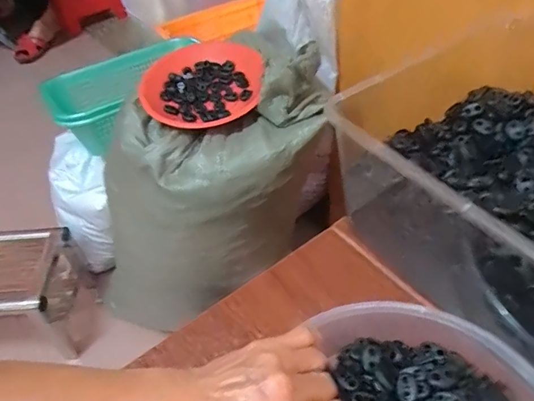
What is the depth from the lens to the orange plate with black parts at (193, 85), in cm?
66.8
